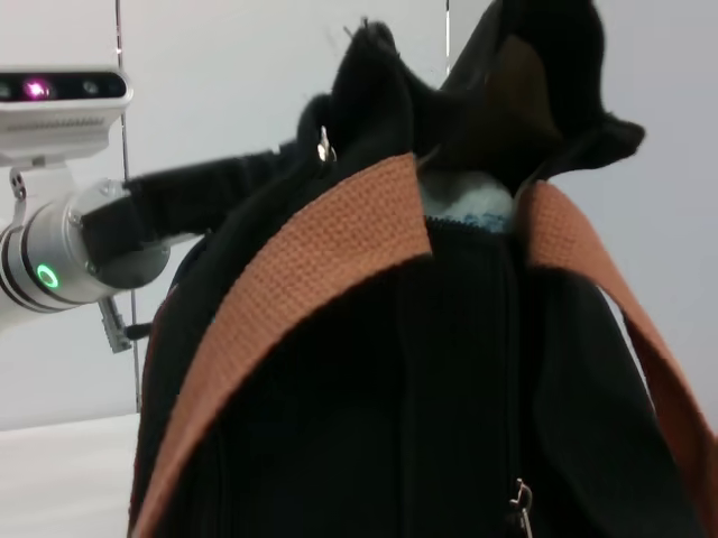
1. The spot at pixel (5, 205) is how far from the camera? Round it.
68 cm.
2. Length of the straight line joining the spot at pixel (99, 337) and the spot at pixel (226, 148)? Round it.
25 cm.
3. Along the viewing direction, how far away is the spot at pixel (226, 148)? Round it.
77 cm.
4. Figure out whether the spot at pixel (311, 31) or the spot at pixel (638, 221) is nearer the camera.
The spot at pixel (638, 221).
5. Taking 47 cm as the threshold, is the spot at pixel (228, 103) beyond it from the camera? Write 1 for yes and 0 for no.
1
